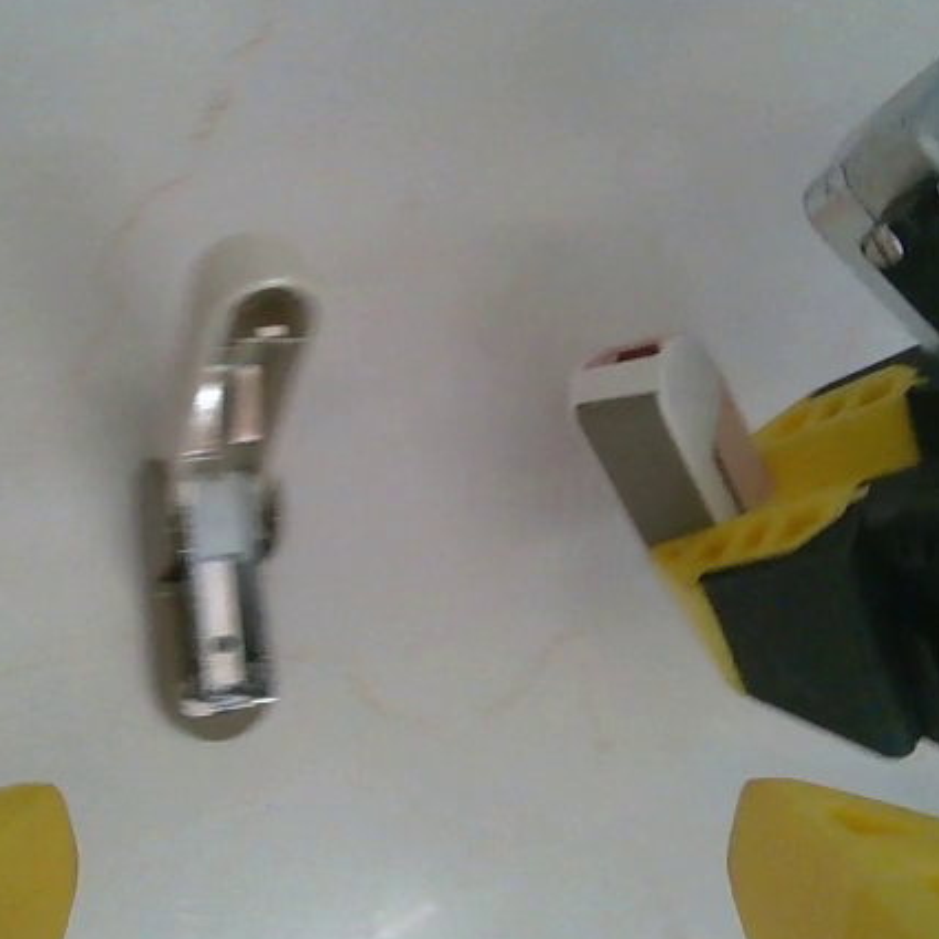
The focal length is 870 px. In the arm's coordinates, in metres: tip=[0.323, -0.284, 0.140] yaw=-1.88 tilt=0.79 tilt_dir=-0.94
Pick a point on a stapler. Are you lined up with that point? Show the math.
Stapler: at (222, 560)
Where the gripper would land if lowered vertically: (125, 734)
Error right in the image ≈ 0.015 m
Error up in the image ≈ 0.038 m
Image right, in the arm's axes = (cos(yaw), sin(yaw)) = (cos(-1.88), sin(-1.88)) = (-0.304, -0.953)
Image up, in the arm's axes = (-sin(yaw), cos(yaw)) = (0.953, -0.304)
Move = error right × image right + error up × image up = 0.015 × (-0.304, -0.953) + 0.038 × (0.953, -0.304) = (0.032, -0.026) m
Goal = tip + move = (0.323, -0.284) + (0.032, -0.026) = (0.355, -0.310) m
Distance to move = √(0.032² + (-0.026)²) = 0.041 m
Lined up (within 0.02 m)? 0.041 ≥ 0.02, so no
